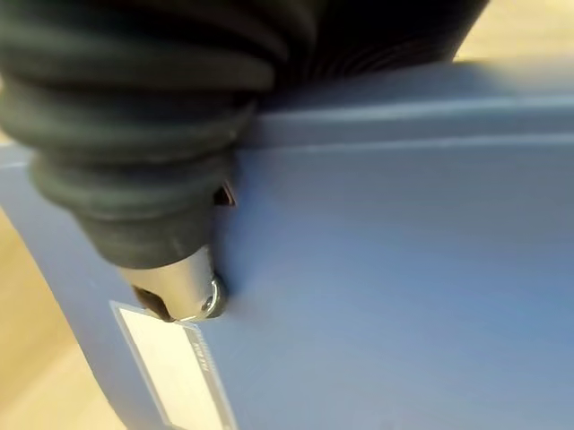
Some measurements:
> So how far away from us is point (473,381) in this picture? Tell me briefly.
Maybe 8.5 centimeters.
> Are the camera and point (517,83) separated by more than 10 centimeters?
nope
> depth of point (220,264)
Tell me briefly.
10.7 centimeters from the camera.
